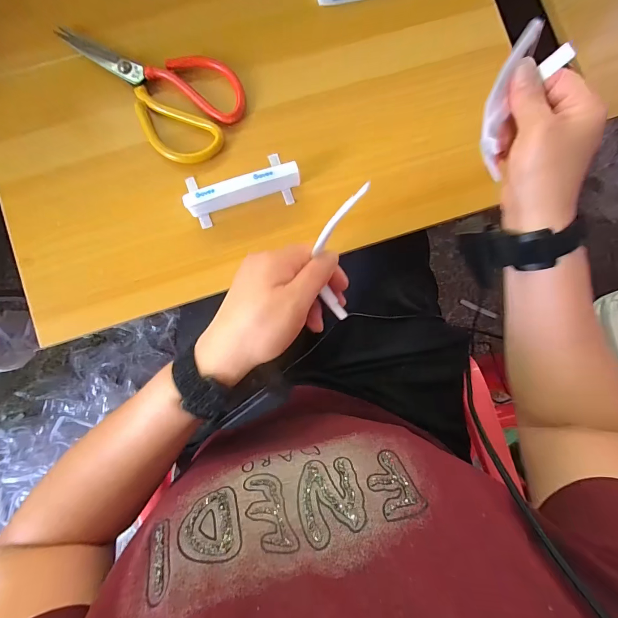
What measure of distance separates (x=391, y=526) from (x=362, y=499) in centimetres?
2.3

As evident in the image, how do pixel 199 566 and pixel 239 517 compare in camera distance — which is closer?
pixel 199 566

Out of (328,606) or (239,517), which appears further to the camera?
(239,517)

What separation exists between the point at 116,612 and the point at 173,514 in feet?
0.177

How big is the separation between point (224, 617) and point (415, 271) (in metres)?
0.360

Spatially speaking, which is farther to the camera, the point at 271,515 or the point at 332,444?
the point at 332,444

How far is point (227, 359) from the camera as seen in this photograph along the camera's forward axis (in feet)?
0.788

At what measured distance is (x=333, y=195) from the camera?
0.372 meters

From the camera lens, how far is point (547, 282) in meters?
0.298

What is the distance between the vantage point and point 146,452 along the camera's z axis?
0.255m

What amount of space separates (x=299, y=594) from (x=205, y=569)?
56 mm

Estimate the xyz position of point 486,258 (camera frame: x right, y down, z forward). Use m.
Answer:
(0.174, -0.050, 0.324)

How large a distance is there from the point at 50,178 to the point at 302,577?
0.439m

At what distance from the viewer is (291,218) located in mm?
369

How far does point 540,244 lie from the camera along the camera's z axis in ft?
0.926

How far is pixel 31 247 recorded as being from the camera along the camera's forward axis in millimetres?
350

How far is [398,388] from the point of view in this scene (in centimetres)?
38.5

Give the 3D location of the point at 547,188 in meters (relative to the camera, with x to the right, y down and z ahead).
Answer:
(0.194, -0.098, 0.269)

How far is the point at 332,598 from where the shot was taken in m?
0.178

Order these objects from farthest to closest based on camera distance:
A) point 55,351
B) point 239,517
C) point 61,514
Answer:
point 55,351, point 61,514, point 239,517

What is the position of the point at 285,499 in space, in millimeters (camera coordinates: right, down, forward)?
(-16, 131, 227)

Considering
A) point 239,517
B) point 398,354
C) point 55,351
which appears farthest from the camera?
point 55,351

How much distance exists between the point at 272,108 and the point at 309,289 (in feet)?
0.788
